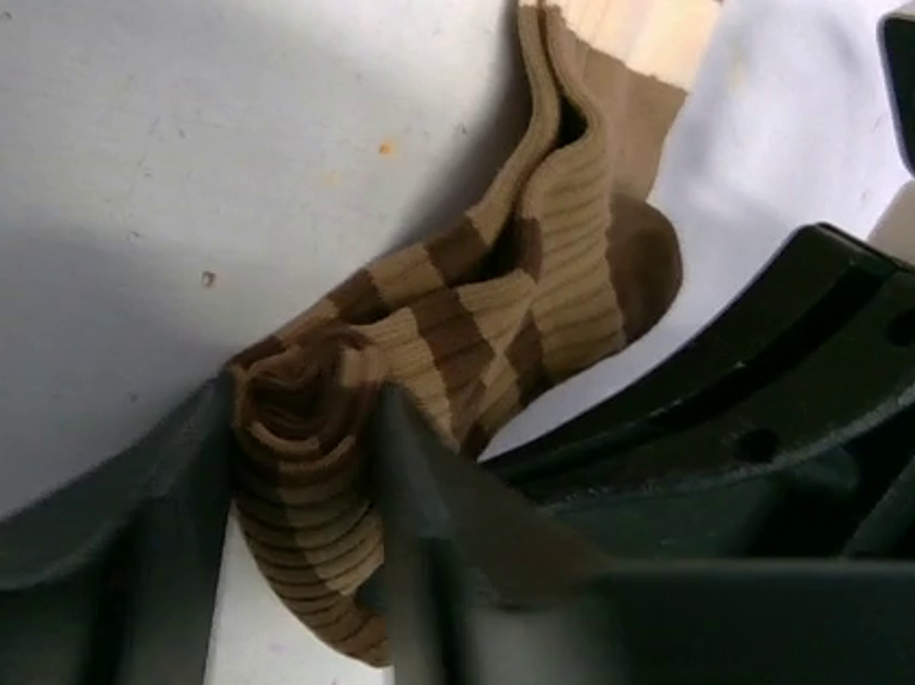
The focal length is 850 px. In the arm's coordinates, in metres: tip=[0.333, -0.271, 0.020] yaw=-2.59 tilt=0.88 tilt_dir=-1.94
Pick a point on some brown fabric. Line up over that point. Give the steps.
Brown fabric: pixel (558, 269)
Where the gripper would land: (301, 396)
Error right in the picture ≈ 0.065 m
Error up in the picture ≈ 0.009 m
Picture right, in the arm's axes = (cos(yaw), sin(yaw)) = (cos(-2.59), sin(-2.59)) = (-0.852, -0.524)
Picture up, in the arm's axes = (-sin(yaw), cos(yaw)) = (0.524, -0.852)
Move = error right * picture right + error up * picture up = 0.065 * (-0.852, -0.524) + 0.009 * (0.524, -0.852) = (-0.051, -0.042) m
Target = tip + move = (0.333, -0.271) + (-0.051, -0.042) = (0.282, -0.313) m
Distance to move = sqrt((-0.051)^2 + (-0.042)^2) = 0.066 m
Already lined up (within 0.02 m)? 0.066 >= 0.02, so no
